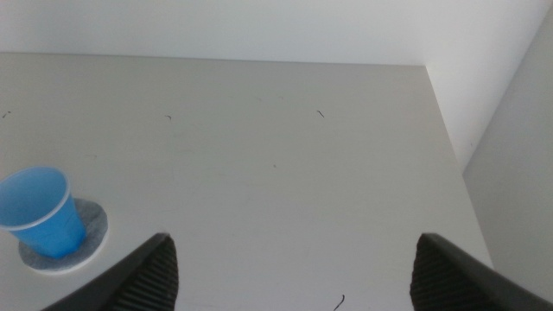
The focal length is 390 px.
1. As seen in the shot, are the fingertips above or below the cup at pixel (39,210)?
below
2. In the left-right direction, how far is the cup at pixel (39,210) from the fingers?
left 23.2cm
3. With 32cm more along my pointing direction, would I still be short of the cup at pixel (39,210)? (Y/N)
N
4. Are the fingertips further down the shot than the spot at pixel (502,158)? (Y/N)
Y
